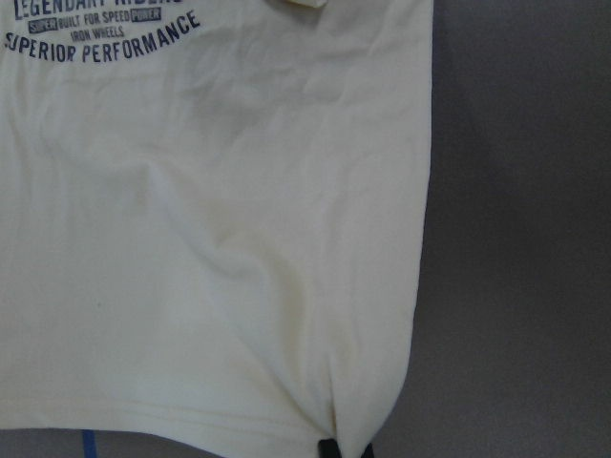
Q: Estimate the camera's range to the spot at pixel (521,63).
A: approx. 0.219 m
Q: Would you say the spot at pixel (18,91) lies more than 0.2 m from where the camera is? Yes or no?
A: yes
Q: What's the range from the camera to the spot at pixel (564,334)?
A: approx. 0.228 m
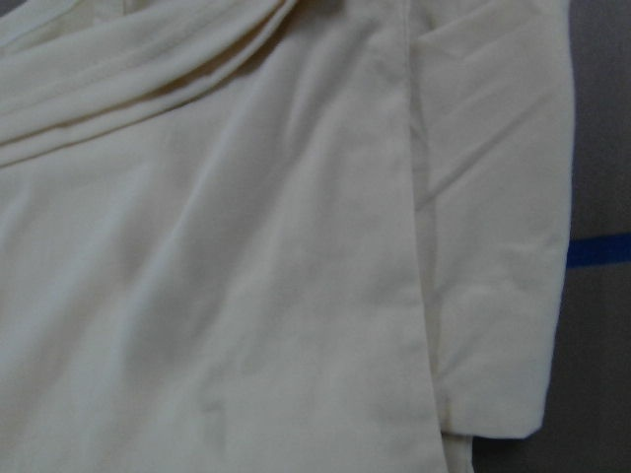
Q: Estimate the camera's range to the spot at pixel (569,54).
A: approx. 0.164 m
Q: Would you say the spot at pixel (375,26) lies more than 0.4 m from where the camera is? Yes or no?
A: no
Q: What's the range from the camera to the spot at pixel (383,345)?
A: approx. 0.176 m
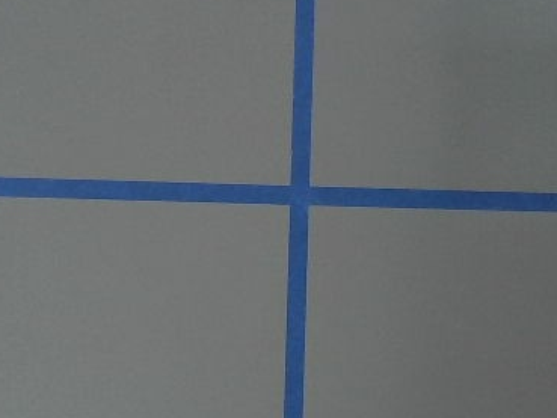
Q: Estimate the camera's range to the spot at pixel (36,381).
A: approx. 0.349 m
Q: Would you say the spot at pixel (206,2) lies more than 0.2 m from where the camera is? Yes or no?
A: yes
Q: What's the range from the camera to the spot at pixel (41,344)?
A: approx. 0.350 m
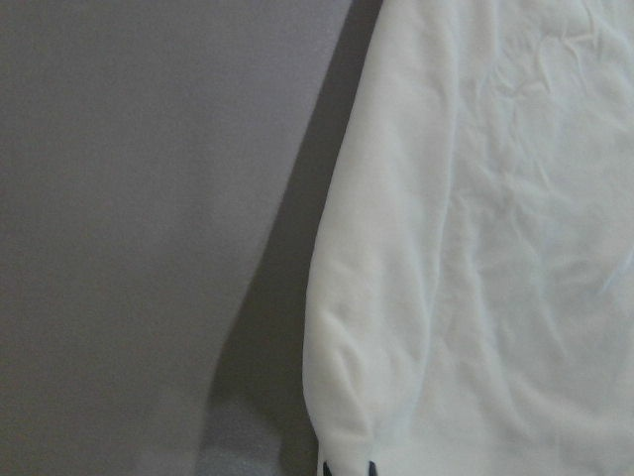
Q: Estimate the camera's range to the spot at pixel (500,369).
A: approx. 0.208 m
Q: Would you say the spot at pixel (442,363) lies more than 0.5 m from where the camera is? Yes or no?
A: no
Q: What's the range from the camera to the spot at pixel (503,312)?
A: approx. 0.209 m
